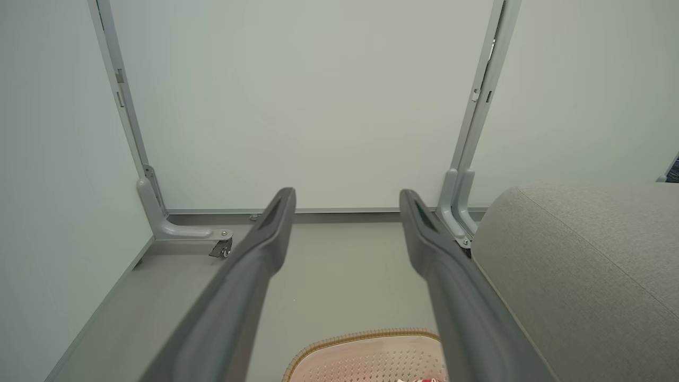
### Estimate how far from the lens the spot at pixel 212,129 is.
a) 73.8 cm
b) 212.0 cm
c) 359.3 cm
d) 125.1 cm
a

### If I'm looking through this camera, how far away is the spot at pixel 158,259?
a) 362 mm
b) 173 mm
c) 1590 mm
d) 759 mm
d

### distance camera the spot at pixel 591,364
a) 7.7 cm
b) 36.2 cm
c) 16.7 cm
b

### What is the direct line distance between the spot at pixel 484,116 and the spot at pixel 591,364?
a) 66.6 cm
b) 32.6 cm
a

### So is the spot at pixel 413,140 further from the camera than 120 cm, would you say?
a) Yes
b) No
b

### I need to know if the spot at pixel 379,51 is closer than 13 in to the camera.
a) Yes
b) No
b

